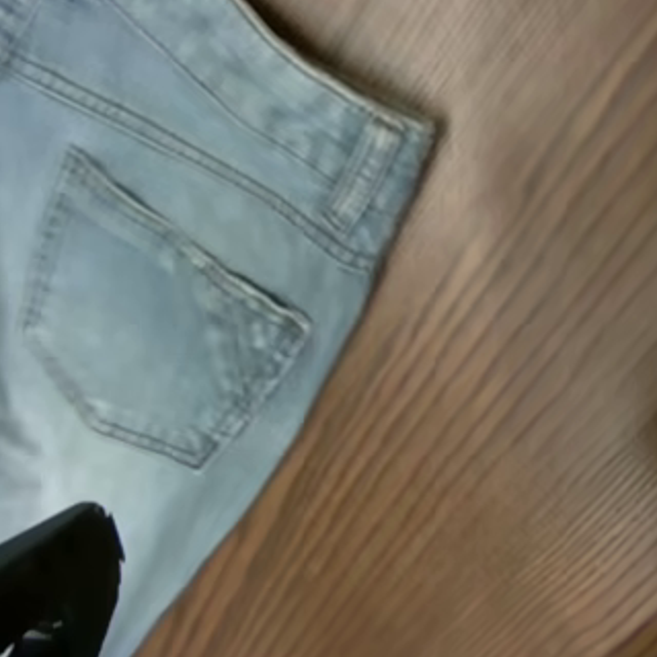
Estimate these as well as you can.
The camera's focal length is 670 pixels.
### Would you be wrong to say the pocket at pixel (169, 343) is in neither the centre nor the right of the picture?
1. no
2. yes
1.

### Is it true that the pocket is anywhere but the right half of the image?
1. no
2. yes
2.

